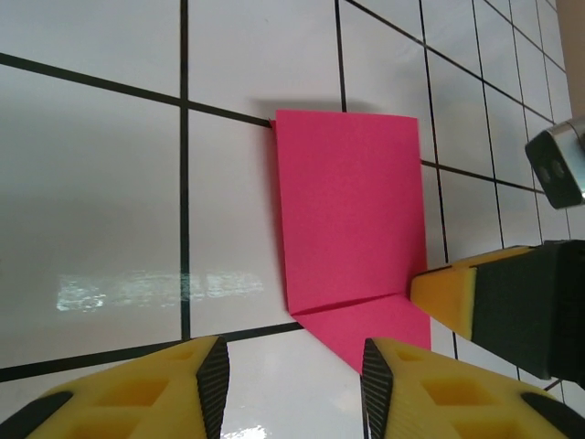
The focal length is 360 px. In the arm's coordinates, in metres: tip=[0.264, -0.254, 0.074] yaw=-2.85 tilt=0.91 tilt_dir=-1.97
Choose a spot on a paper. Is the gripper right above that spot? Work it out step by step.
Paper: at (350, 178)
Going straight down, the gripper lands at: (191, 331)
Offset right in the picture ~ 0.078 m
Offset up in the picture ~ 0.075 m
Picture right, in the arm's axes = (cos(yaw), sin(yaw)) = (cos(-2.85), sin(-2.85)) = (-0.958, -0.287)
Picture up, in the arm's axes = (-sin(yaw), cos(yaw)) = (0.287, -0.958)
Move = offset right * picture right + offset up * picture up = 0.078 * (-0.958, -0.287) + 0.075 * (0.287, -0.958) = (-0.053, -0.094) m
Goal = tip + move = (0.264, -0.254) + (-0.053, -0.094) = (0.211, -0.348) m
Distance to move = sqrt((-0.053)**2 + (-0.094)**2) = 0.108 m
Lined up (within 0.02 m)? 0.108 >= 0.02, so no
